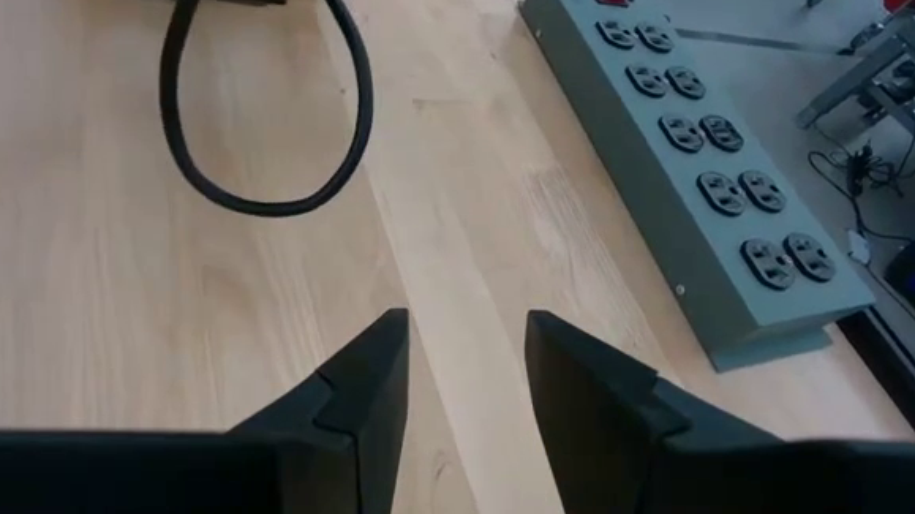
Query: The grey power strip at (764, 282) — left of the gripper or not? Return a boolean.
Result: False
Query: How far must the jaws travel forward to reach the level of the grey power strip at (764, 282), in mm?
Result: 163 mm.
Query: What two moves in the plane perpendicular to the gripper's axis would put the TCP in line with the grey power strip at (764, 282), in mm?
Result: 180 mm right, 68 mm down.
